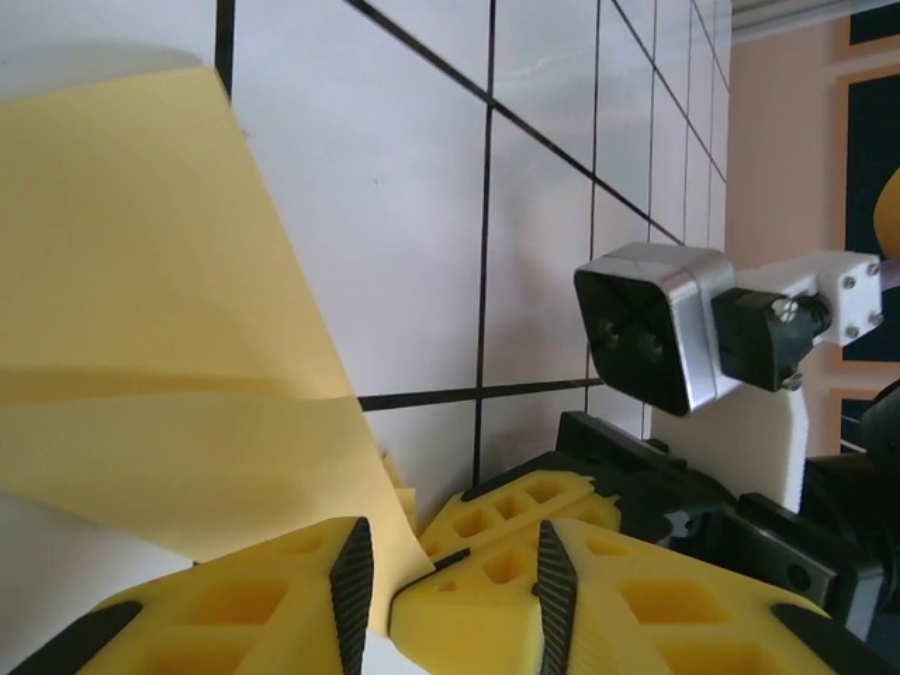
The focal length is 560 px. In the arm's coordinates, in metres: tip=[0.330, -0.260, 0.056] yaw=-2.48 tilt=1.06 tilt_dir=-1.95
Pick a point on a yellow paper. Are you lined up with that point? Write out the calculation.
Yellow paper: at (207, 474)
Spot straight below the gripper: (279, 500)
Offset right in the picture ≈ -0.016 m
Offset up in the picture ≈ 0.009 m
Picture right, in the arm's axes = (cos(yaw), sin(yaw)) = (cos(-2.48), sin(-2.48)) = (-0.789, -0.614)
Picture up, in the arm's axes = (-sin(yaw), cos(yaw)) = (0.614, -0.789)
Move = offset right × picture right + offset up × picture up = -0.016 × (-0.789, -0.614) + 0.009 × (0.614, -0.789) = (0.018, 0.003) m
Target = tip + move = (0.330, -0.260) + (0.018, 0.003) = (0.348, -0.257) m
Distance to move = √(0.018² + 0.003²) = 0.018 m
Lined up (within 0.02 m)? 0.018 < 0.02, so yes
